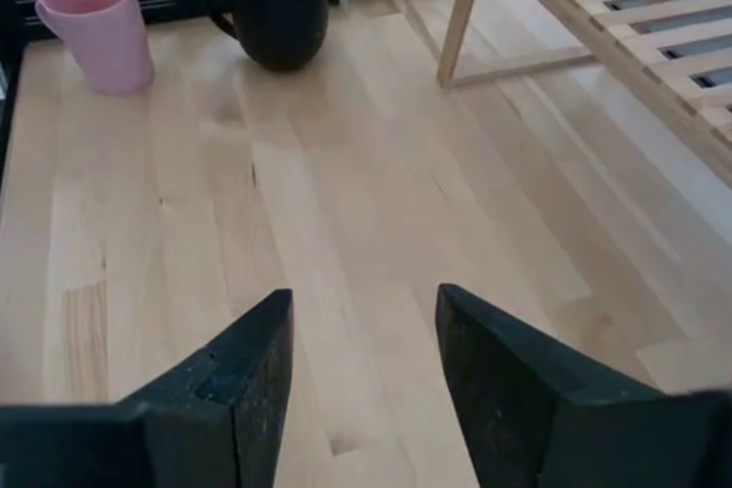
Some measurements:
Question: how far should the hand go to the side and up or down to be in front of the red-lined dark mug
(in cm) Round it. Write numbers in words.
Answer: five centimetres left, then nine centimetres up

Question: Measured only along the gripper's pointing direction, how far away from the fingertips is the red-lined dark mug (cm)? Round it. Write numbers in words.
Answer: forty-one centimetres

